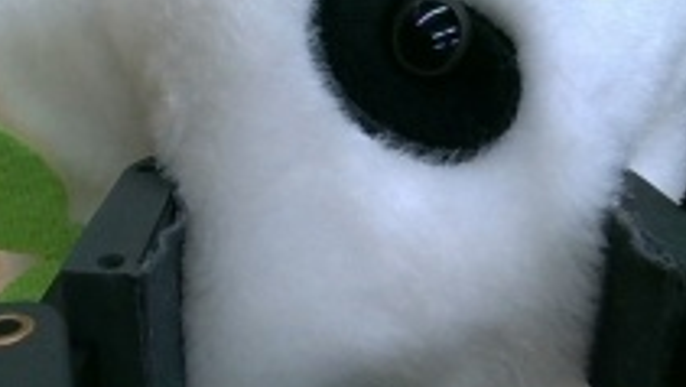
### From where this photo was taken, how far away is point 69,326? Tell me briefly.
Estimated at 6.7 centimeters.

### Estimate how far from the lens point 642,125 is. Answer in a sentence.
That's 8.0 centimeters.

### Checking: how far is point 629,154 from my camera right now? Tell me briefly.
Estimated at 8.1 centimeters.

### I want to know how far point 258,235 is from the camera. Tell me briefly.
Roughly 7.5 centimeters.

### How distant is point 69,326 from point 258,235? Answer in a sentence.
I'd say 2.1 centimeters.

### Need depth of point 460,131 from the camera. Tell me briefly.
Around 7.6 centimeters.

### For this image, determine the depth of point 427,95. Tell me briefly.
Somewhere near 7.6 centimeters.

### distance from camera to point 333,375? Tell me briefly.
Maybe 7.7 centimeters.

